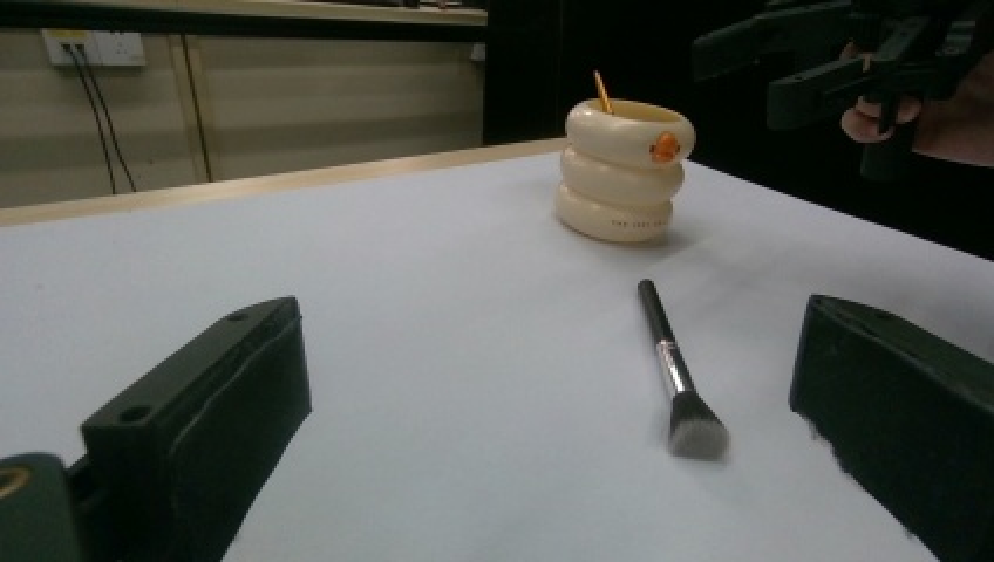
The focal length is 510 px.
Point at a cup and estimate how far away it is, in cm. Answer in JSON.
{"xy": [629, 146], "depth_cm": 36.9}
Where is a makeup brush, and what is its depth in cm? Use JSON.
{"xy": [699, 434], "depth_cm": 21.9}
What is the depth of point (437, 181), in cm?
49.6
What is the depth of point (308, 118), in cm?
151.8
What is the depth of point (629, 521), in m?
0.19
